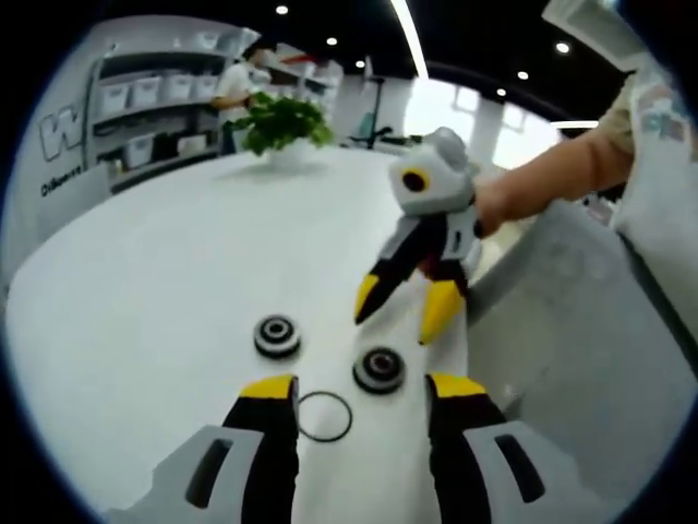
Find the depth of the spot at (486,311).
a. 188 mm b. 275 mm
b
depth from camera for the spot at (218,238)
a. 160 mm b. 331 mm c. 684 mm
b
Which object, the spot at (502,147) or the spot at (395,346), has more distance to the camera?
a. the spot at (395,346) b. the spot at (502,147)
b
